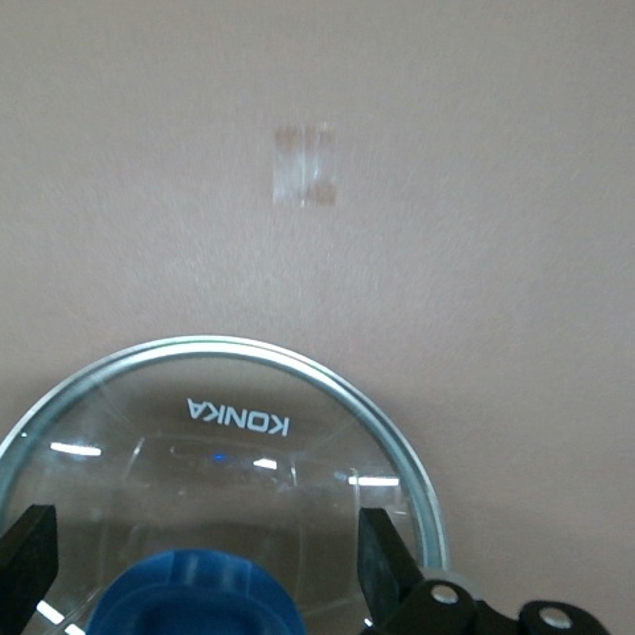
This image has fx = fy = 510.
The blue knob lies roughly 1.3 in from the fingertips.
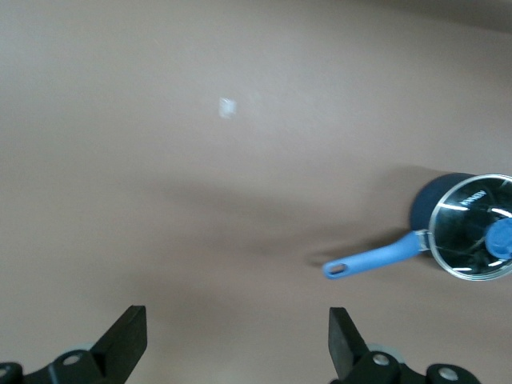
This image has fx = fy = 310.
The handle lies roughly 14.2 in from the fingertips.
